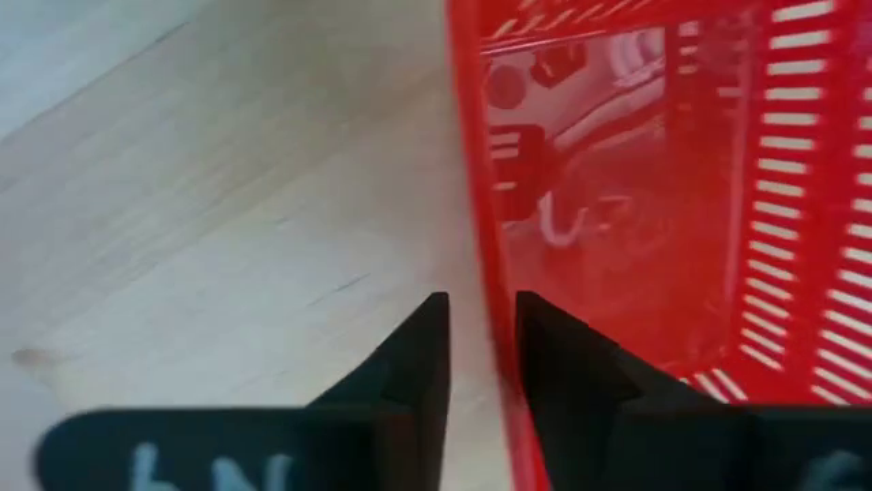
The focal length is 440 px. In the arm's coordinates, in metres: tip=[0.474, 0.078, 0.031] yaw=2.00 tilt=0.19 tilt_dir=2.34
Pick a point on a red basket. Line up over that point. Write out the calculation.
Red basket: pixel (668, 115)
Spot straight below the gripper: (445, 266)
Gap right in the picture ≈ 0.065 m
Gap up in the picture ≈ 0.049 m
Picture right, in the arm's axes = (cos(yaw), sin(yaw)) = (cos(2.00), sin(2.00)) = (-0.416, 0.909)
Picture up, in the arm's axes = (-sin(yaw), cos(yaw)) = (-0.909, -0.416)
Move = gap right · picture right + gap up · picture up = 0.065 · (-0.416, 0.909) + 0.049 · (-0.909, -0.416) = (-0.072, 0.039) m
Goal = tip + move = (0.474, 0.078) + (-0.072, 0.039) = (0.402, 0.117) m
Distance to move = √((-0.072)² + 0.039²) = 0.082 m
Lined up before the move (within 0.02 m)? 0.082 ≥ 0.02, so no
